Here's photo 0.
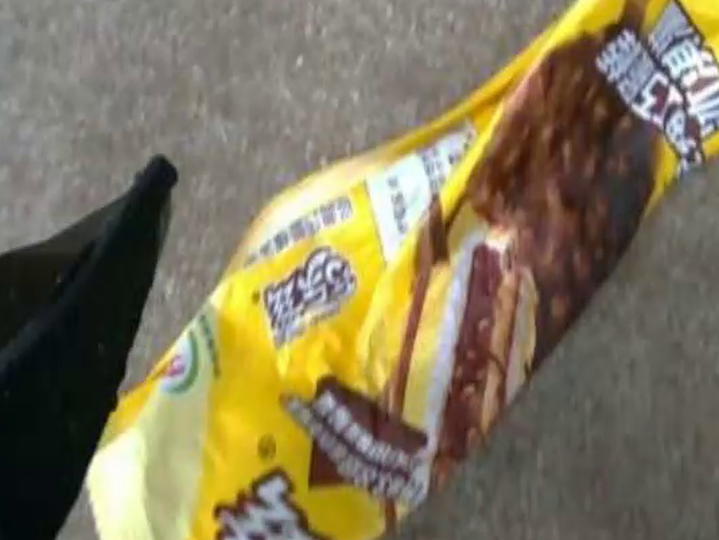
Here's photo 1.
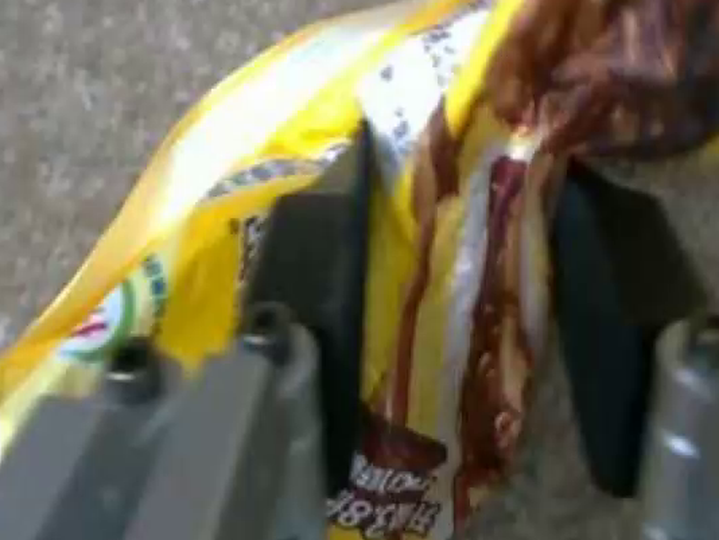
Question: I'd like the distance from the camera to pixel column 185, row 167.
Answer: 12.0 centimetres

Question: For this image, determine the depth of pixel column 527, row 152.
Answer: 10.5 centimetres

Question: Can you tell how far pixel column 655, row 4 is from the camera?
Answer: 10.0 centimetres

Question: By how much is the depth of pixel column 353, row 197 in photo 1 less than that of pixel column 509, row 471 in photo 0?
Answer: 7.2 centimetres

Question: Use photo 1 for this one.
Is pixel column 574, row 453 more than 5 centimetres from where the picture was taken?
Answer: yes

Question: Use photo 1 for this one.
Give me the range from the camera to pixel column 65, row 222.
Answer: 13.4 centimetres

